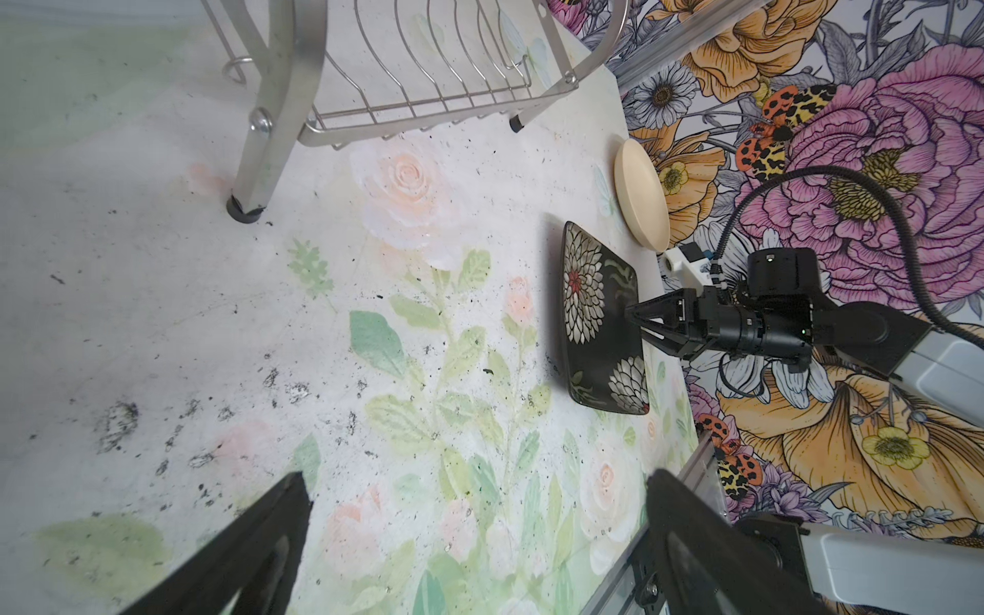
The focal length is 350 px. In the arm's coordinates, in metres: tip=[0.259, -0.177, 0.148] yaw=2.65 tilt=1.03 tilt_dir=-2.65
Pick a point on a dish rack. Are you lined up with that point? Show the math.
Dish rack: pixel (428, 62)
Going straight down, the gripper lands at: (306, 459)
Error right in the image ≈ 0.059 m
Error up in the image ≈ 0.316 m
Image right, in the arm's axes = (cos(yaw), sin(yaw)) = (cos(2.65), sin(2.65)) = (-0.882, 0.472)
Image up, in the arm's axes = (-sin(yaw), cos(yaw)) = (-0.472, -0.882)
Move = error right × image right + error up × image up = 0.059 × (-0.882, 0.472) + 0.316 × (-0.472, -0.882) = (-0.201, -0.251) m
Goal = tip + move = (0.259, -0.177) + (-0.201, -0.251) = (0.058, -0.428) m
Length of the move = √((-0.201)² + (-0.251)²) = 0.322 m
Lined up (within 0.02 m)? 0.322 ≥ 0.02, so no
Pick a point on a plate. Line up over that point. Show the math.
Plate: pixel (599, 283)
Going straight down, the gripper lands at: (306, 459)
Error right in the image ≈ 0.312 m
Error up in the image ≈ 0.171 m
Image right, in the arm's axes = (cos(yaw), sin(yaw)) = (cos(2.65), sin(2.65)) = (-0.882, 0.472)
Image up, in the arm's axes = (-sin(yaw), cos(yaw)) = (-0.472, -0.882)
Move = error right × image right + error up × image up = 0.312 × (-0.882, 0.472) + 0.171 × (-0.472, -0.882) = (-0.356, -0.004) m
Goal = tip + move = (0.259, -0.177) + (-0.356, -0.004) = (-0.097, -0.181) m
Length of the move = √((-0.356)² + (-0.004)²) = 0.356 m
Lined up already (within 0.02 m)? 0.356 ≥ 0.02, so no
